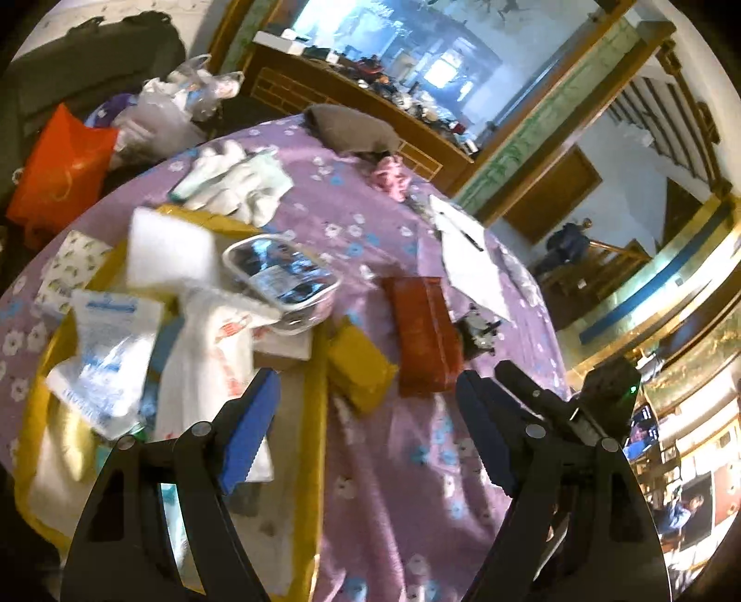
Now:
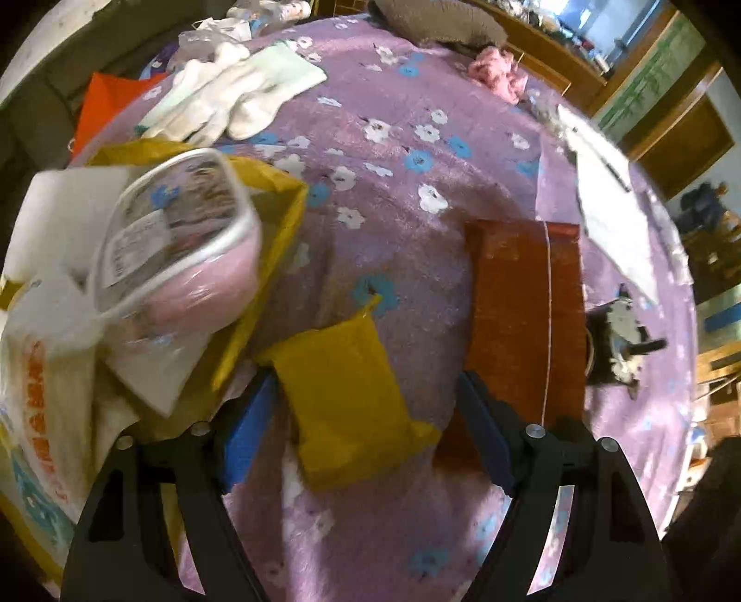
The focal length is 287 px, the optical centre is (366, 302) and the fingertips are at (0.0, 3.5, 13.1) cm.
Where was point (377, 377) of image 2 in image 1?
[373, 353]
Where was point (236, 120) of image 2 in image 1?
[255, 213]
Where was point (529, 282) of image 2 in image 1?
[421, 308]
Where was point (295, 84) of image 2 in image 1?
[279, 189]
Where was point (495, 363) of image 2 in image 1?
[414, 347]
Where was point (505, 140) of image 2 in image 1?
[397, 232]
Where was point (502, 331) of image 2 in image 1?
[414, 332]
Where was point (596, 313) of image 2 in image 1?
[459, 320]
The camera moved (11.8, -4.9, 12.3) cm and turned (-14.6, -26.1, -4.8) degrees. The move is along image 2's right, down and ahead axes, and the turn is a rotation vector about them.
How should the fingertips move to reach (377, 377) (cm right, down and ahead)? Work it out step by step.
In image 1: (373, 353)
Lens distortion: small
Corrected for the turn = (373, 353) rotated by (14.6, 26.1, 4.8) degrees = (513, 286)
Parallax in x = 513 − 377 = 136 px
Pixels from centre = 513 − 366 = 147 px
Depth = (focal length × move right − pixels from centre × move ahead) ÷ parallax = (287 × 11.8 − 147 × 12.3) ÷ 136 = (3386.6 − 1808.1) ÷ 136 = 1578.5 ÷ 136 = 11.6 cm
Right of the camera = (x − centre x) × depth ÷ focal length = (377 − 366) × 11.6 ÷ 287 = 0.4 cm
Down from the camera = (y − centre y) × depth ÷ focal length = (377 − 302) × 11.6 ÷ 287 = 3.0 cm
From the fingertips = (right, down, depth) − fingertips = (0.4, 3.0, 11.6) − (0.0, 3.5, 13.1) = (0.4, -0.5, -1.5) cm
Is that point where the fingertips would close? yes
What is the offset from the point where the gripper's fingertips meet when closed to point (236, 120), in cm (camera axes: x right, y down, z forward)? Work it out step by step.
In image 1: (255, 213)
Lens distortion: too large to triangulate
Estimated depth ≈ 16.4 cm
Right of the camera ≈ -9.6 cm
Down from the camera ≈ -13.5 cm
From the fingertips = (right, down, depth) − fingertips = (-9.6, -13.5, 16.4) − (0.0, 3.5, 13.1) = (-9.6, -17.0, 3.3) cm
Is that point where the fingertips would close? no
